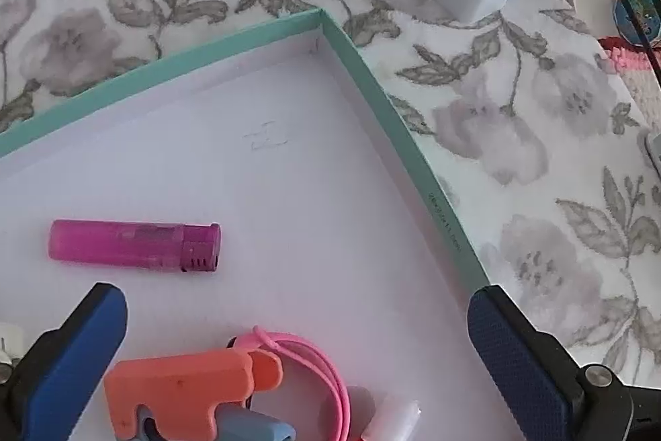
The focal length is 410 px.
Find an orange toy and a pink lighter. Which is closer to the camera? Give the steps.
Orange toy: at (179, 398), depth: about 11.6 cm
Pink lighter: at (136, 245), depth: about 16.3 cm
Comparison: 11.6 < 16.3
Answer: orange toy
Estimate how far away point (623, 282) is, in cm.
16.6
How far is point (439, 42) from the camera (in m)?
0.222
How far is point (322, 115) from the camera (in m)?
0.198
